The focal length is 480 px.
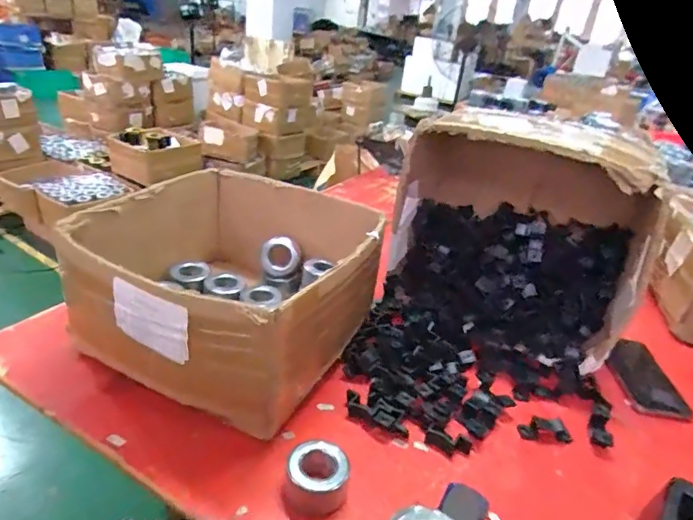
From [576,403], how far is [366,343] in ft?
0.951

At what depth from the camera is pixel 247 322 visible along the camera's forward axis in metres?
0.455

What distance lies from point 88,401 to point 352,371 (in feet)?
1.063

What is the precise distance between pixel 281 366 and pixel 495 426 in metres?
0.286

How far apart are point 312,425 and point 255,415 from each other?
81mm

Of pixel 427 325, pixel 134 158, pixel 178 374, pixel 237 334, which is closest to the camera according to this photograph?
pixel 237 334

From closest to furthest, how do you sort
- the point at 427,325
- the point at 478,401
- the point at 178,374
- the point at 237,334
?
the point at 237,334 < the point at 178,374 < the point at 478,401 < the point at 427,325

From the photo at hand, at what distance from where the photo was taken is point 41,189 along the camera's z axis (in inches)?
88.87

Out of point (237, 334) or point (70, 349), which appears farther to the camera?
point (70, 349)

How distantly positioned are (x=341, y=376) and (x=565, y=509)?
295 mm

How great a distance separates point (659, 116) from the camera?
200.2cm

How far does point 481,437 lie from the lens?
57.3 cm

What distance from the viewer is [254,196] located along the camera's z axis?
0.763m

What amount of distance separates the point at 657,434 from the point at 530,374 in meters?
0.162

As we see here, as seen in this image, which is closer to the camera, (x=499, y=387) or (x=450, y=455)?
(x=450, y=455)

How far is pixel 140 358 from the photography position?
56.9 cm

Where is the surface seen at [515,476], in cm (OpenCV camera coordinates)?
(18.8, 24.2, 53.7)

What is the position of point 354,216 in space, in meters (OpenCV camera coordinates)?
(0.013, -0.070, 0.763)

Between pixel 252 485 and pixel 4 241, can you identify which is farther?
pixel 4 241

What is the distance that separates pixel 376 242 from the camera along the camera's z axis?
2.115 feet

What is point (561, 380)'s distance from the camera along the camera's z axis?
678mm

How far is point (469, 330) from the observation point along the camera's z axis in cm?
74.1

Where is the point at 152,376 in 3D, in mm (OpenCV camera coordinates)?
(-229, 137, 567)
